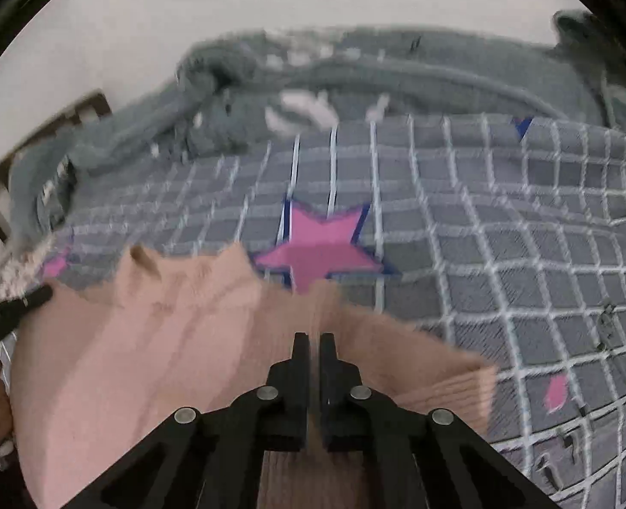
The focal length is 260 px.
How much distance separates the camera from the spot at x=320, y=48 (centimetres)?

From the viewpoint of this photo, the spot at x=320, y=48 is 33.3 centimeters away.

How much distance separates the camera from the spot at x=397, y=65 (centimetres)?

From the viewpoint of this photo, the spot at x=397, y=65 is 24.4 centimeters away.

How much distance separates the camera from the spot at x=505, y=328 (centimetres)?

From the viewpoint of this photo, the spot at x=505, y=328 is 11.9 centimeters away.

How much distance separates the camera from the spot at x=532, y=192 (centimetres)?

From the viewpoint of this photo, the spot at x=532, y=192 is 19.8 centimeters away.

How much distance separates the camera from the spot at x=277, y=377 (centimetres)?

From the viewpoint of this photo, the spot at x=277, y=377 is 8.9 centimeters away.

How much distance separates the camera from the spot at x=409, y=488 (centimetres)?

From the viewpoint of this photo, the spot at x=409, y=488 is 3.8 centimeters away.

